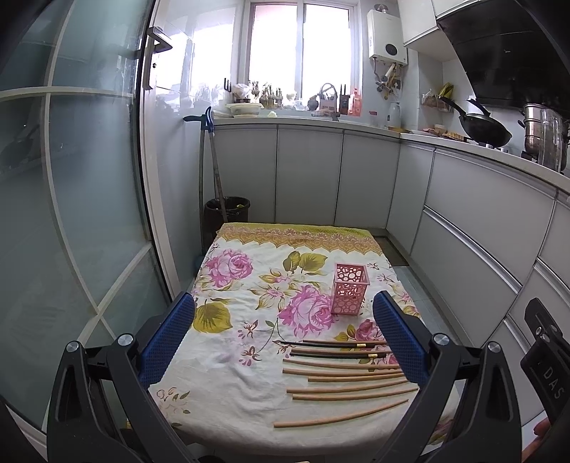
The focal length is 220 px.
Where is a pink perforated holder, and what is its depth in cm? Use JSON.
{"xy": [349, 294], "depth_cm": 45.9}
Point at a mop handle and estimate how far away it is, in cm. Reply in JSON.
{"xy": [216, 168], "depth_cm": 90.5}
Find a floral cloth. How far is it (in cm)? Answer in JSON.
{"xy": [249, 285], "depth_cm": 57.6}
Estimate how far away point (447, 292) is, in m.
0.779
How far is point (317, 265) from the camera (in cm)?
67.0
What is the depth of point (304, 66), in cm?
156.8
